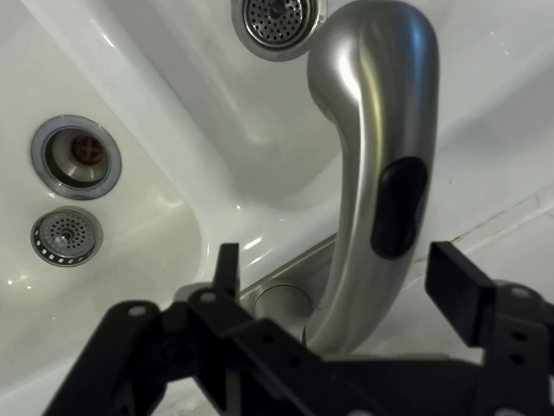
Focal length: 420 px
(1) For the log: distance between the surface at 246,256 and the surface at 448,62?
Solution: 29.2 cm.
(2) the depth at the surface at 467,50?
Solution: 43.7 cm.
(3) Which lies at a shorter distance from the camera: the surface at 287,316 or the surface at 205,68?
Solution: The surface at 287,316.
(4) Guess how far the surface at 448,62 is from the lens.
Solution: 45.2 cm.
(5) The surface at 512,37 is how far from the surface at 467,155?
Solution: 12.0 cm.
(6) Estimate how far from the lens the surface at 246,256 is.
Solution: 39.9 cm.
